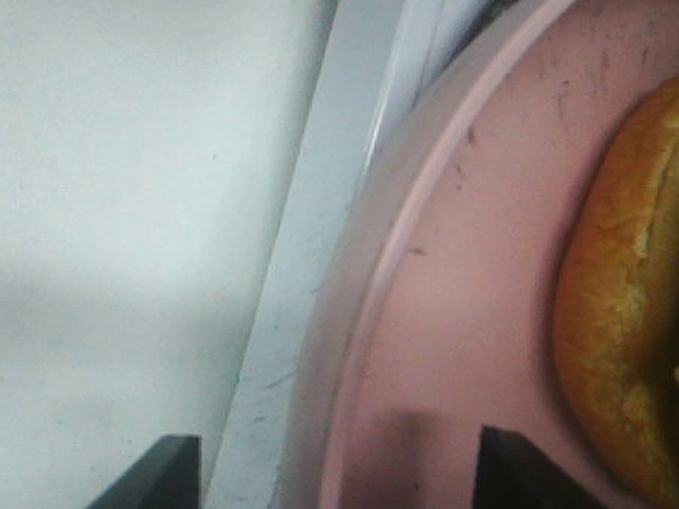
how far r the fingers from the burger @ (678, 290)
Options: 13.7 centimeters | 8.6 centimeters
8.6 centimeters

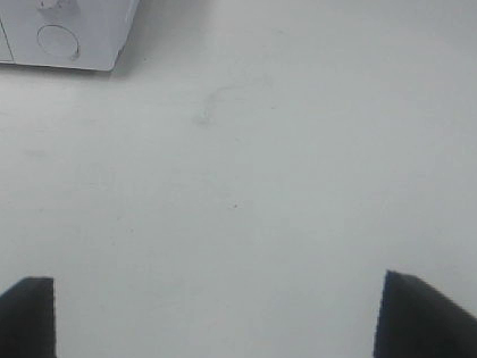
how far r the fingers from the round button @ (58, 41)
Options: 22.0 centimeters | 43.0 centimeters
43.0 centimeters

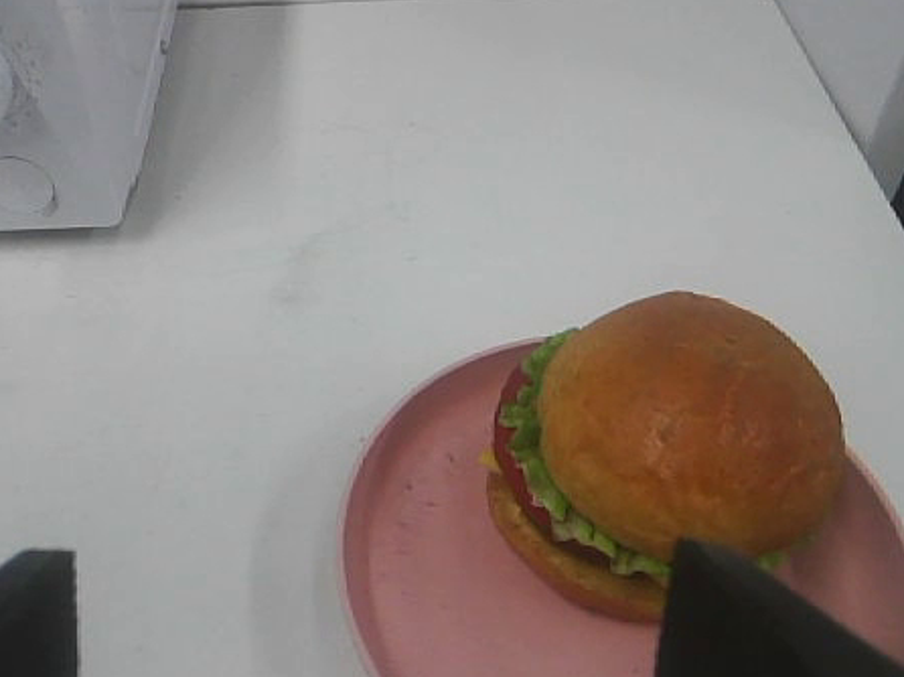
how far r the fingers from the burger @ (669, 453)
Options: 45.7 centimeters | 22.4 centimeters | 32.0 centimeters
22.4 centimeters

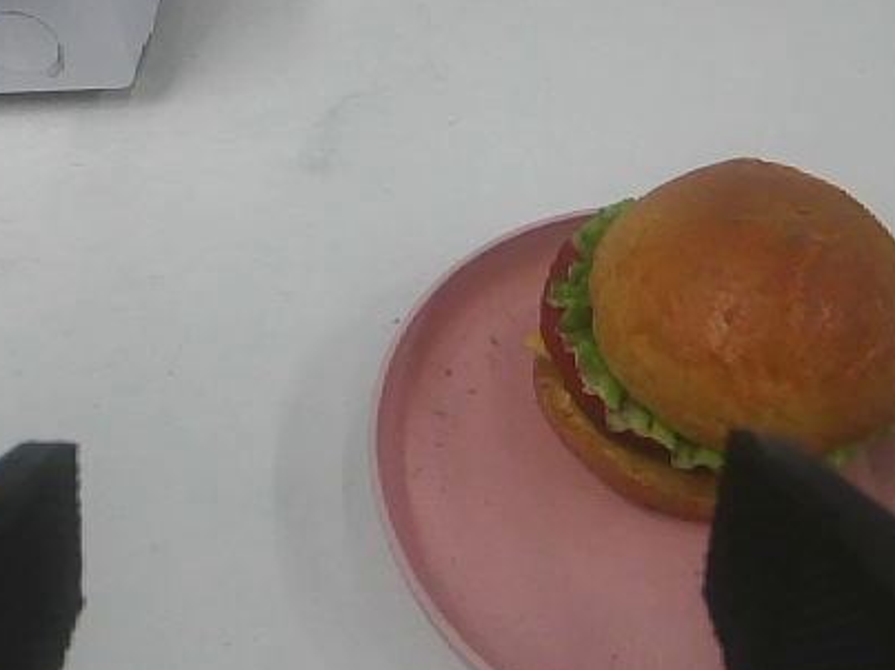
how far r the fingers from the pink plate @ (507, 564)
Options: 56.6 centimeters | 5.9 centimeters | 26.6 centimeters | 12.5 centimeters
26.6 centimeters

